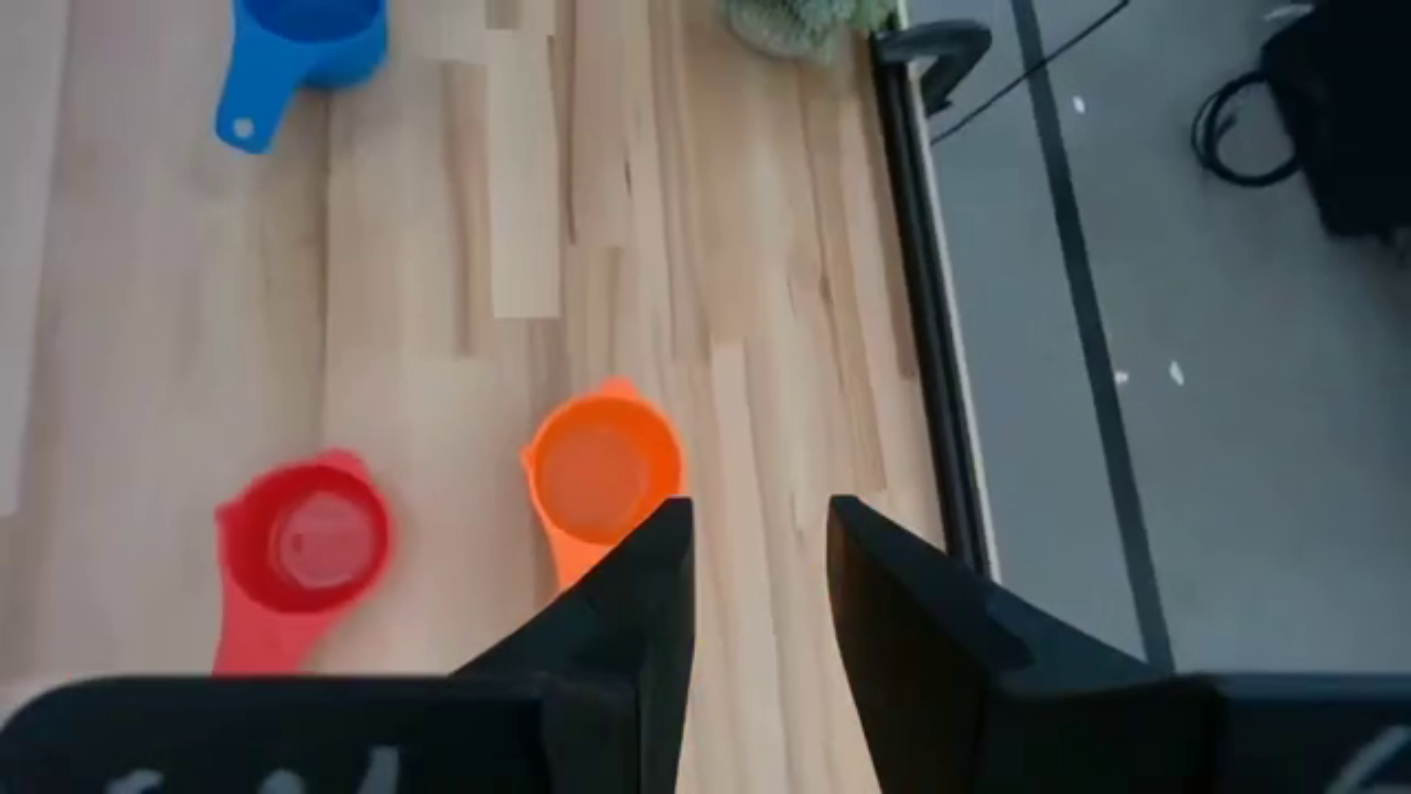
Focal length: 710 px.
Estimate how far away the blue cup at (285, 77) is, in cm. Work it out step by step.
Actual size ≈ 7.9 cm
Edges: (225, 77), (369, 77)
Apparent size = 369 - 225 = 144 px
Distance from the camera = focal length * actual size / apparent size = 710 * 7.9 / 144 = 39.0 cm
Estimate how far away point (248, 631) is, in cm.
33.0
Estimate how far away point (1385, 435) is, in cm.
192.2
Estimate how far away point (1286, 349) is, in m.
1.899
